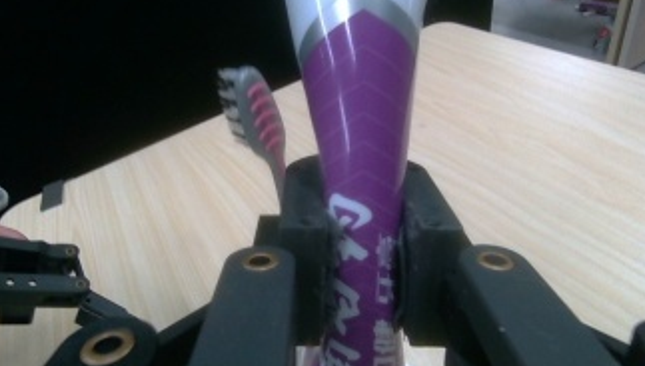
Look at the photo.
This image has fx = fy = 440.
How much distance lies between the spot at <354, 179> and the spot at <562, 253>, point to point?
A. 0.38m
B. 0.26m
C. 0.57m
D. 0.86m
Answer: B. 0.26m
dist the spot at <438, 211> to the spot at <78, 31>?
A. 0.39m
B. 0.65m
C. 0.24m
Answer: B. 0.65m
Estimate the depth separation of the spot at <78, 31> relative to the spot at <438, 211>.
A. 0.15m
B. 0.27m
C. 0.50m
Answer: C. 0.50m
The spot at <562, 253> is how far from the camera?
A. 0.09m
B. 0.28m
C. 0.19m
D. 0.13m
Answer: B. 0.28m
